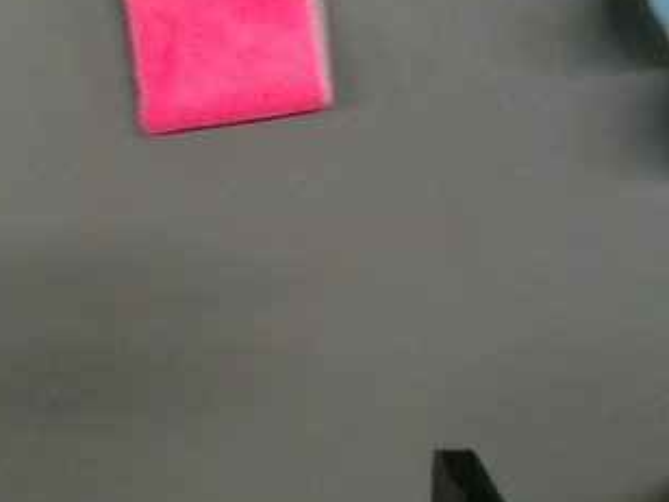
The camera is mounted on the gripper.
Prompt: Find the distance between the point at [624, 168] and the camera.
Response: 0.569 m

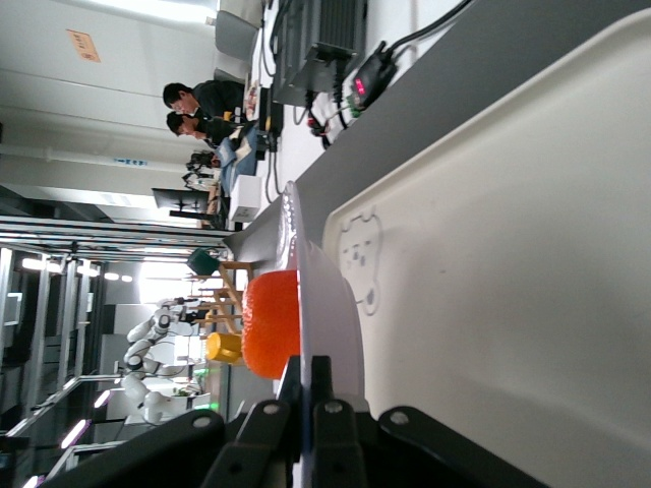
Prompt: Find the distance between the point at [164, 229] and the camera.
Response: 1.366 m

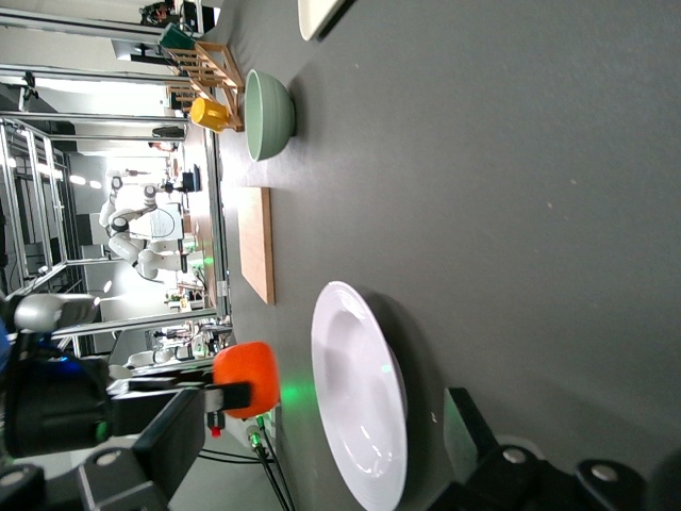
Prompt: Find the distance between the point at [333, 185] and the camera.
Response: 0.497 m

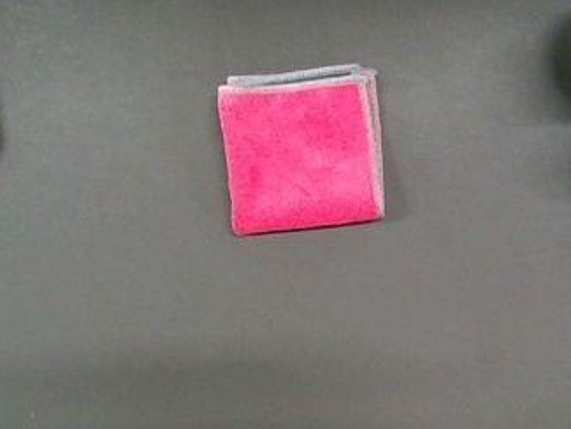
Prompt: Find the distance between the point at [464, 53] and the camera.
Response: 0.535 m

